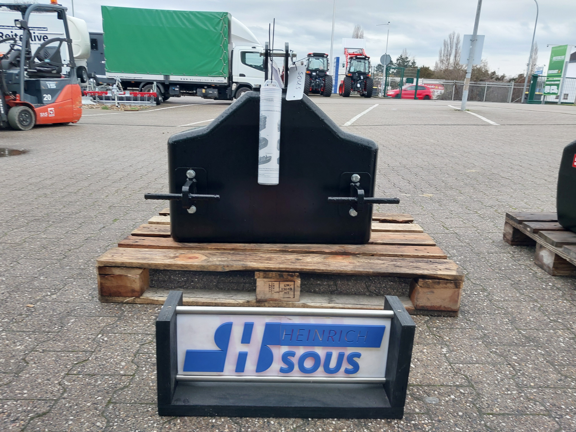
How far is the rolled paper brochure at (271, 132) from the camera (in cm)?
155.1
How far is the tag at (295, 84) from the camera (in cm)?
159.0
